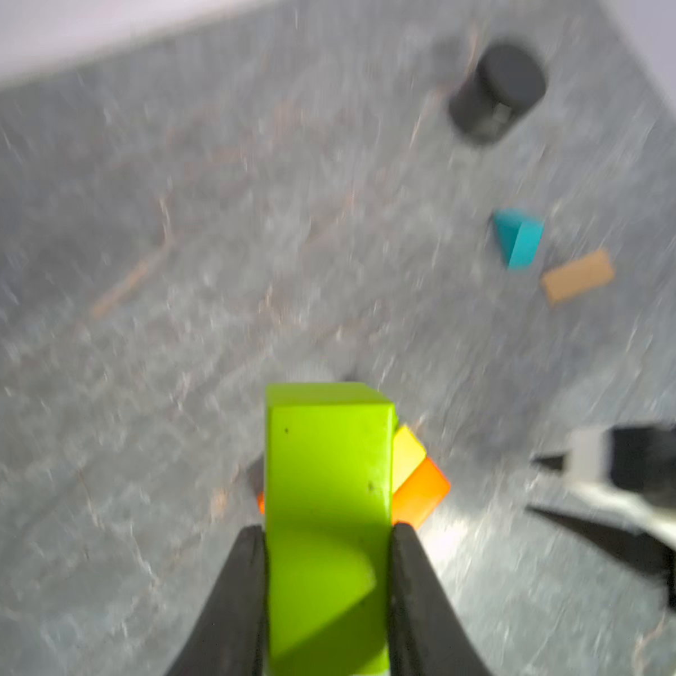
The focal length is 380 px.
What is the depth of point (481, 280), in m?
0.375
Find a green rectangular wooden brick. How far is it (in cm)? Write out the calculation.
Location: (330, 423)
Edges: (265, 528), (390, 530)
Apparent size = √((390 − 265)² + (530 − 528)²) = 125 px
Physical size ≈ 2.7 cm
Depth = focal length × physical size / apparent size = 380 × 2.7 / 125 = 8.2 cm
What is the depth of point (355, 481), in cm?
8.2
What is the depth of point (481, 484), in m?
0.336
